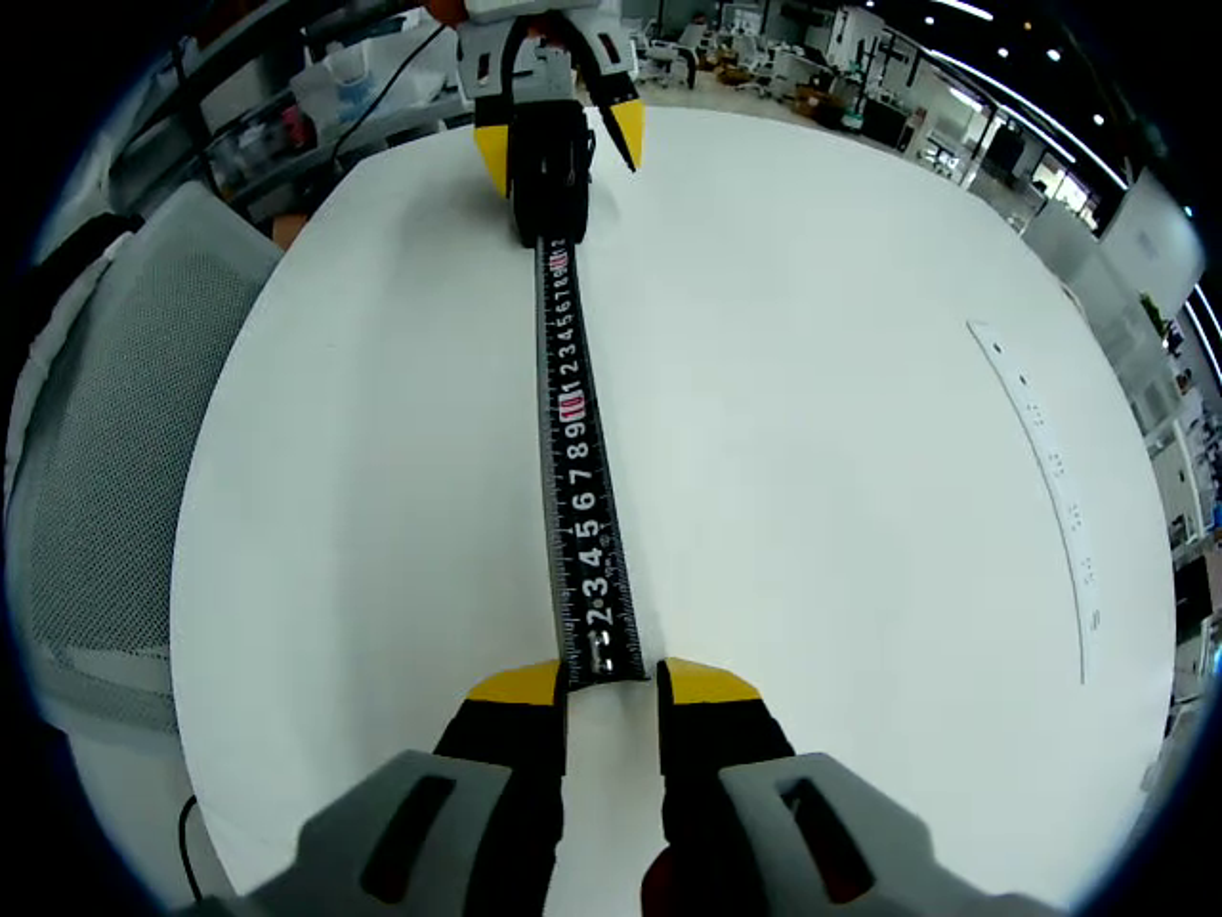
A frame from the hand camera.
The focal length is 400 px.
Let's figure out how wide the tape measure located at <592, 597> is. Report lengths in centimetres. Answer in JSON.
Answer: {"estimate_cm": 2.4}
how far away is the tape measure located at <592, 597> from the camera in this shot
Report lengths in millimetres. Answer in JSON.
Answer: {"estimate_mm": 125}
